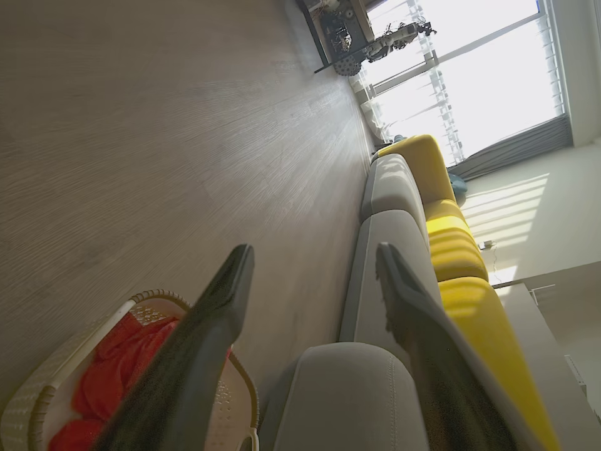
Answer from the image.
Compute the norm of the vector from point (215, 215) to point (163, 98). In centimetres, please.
about 31.6 centimetres
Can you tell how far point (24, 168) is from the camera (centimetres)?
about 46.4 centimetres
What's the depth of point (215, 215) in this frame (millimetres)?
about 803 millimetres
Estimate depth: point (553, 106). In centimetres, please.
about 330.3 centimetres
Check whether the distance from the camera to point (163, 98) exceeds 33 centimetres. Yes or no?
yes
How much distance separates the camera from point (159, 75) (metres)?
about 0.782 metres
